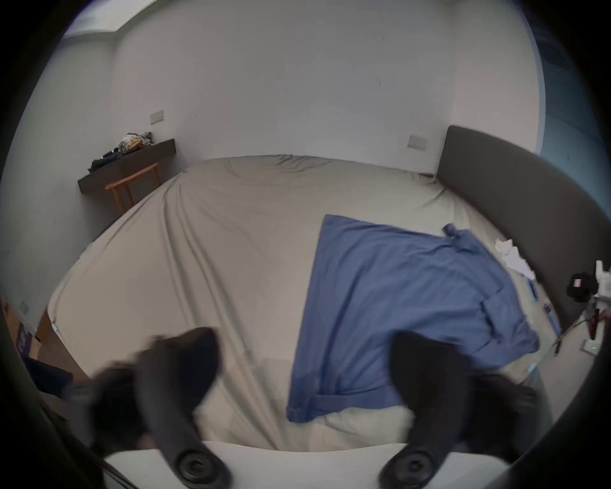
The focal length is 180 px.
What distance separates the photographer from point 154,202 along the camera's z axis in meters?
0.64

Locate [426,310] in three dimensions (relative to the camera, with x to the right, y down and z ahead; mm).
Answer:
(254, 138, 313)

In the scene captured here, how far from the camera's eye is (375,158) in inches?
48.80

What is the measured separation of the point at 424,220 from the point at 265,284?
62.9cm

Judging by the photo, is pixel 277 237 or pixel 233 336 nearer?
pixel 233 336

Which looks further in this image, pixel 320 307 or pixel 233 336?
pixel 320 307

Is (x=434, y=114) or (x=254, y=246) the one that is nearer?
(x=254, y=246)

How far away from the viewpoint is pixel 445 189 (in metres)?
1.01

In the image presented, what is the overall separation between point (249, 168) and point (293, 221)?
2.190 ft

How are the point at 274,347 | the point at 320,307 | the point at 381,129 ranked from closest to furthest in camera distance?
the point at 274,347
the point at 320,307
the point at 381,129

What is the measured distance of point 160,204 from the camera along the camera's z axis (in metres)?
0.62

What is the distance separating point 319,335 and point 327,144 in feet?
4.24

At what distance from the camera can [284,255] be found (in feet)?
1.39

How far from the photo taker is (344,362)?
0.820 feet

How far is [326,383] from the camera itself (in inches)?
8.91

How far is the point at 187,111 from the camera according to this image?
0.98 metres

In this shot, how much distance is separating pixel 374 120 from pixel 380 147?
21.7cm

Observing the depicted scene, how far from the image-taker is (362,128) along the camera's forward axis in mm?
1108

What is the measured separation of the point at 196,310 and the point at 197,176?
36.43 inches

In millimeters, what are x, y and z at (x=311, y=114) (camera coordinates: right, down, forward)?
(36, -925, 1063)

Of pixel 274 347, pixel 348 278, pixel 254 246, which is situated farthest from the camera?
pixel 254 246

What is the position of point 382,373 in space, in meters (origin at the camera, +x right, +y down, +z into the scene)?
(0.126, 0.211, 0.231)

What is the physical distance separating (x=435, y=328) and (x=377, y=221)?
38.4 centimetres
